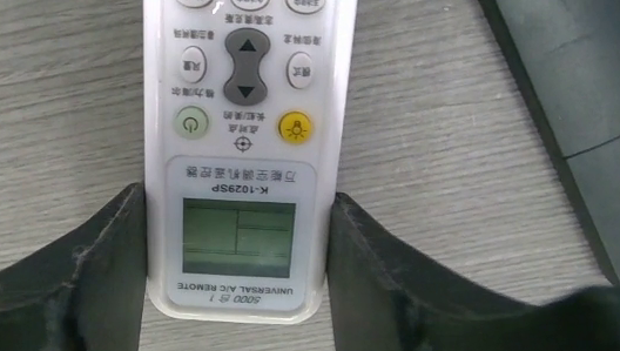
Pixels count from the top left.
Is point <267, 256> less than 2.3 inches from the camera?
No.
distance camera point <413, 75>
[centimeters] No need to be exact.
15 centimeters.
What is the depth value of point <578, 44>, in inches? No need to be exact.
5 inches.
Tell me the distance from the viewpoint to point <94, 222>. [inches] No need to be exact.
4 inches.
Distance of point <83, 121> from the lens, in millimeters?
140 millimeters.
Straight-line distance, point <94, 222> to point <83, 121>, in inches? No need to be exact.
2 inches.
